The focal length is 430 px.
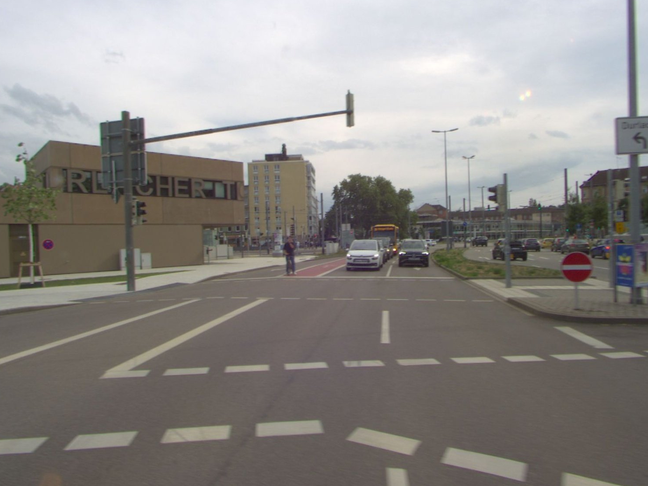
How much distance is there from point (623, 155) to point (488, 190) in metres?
4.68

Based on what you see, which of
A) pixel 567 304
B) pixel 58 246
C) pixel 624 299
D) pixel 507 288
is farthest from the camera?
pixel 58 246

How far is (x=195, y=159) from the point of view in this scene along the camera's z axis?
101 ft

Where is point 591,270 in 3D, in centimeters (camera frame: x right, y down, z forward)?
(523, 53, 840)

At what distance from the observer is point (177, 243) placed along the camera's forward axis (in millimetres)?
29876

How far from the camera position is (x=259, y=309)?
9.72m

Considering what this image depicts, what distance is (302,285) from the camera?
1514cm

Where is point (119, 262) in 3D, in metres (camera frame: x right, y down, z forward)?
(-13.00, 1.17, 27.28)

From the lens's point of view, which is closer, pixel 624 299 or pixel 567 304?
pixel 567 304

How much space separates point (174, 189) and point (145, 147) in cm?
1487

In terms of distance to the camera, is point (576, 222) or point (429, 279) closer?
point (429, 279)

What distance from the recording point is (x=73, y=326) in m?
7.98

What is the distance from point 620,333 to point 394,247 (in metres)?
35.3

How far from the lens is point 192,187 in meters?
30.7

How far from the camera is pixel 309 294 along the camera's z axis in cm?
1242

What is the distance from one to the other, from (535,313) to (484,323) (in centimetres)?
158

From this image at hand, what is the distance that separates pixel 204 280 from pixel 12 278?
11.3m

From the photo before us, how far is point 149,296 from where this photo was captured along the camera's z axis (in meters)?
13.3

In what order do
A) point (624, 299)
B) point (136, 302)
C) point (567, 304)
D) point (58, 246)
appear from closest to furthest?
point (567, 304) < point (624, 299) < point (136, 302) < point (58, 246)

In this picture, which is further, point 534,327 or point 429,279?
point 429,279

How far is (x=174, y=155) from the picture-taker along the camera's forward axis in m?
29.8

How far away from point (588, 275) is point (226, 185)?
27.8 metres

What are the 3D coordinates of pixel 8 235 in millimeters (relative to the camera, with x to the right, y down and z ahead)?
(-17269, -410, 23474)
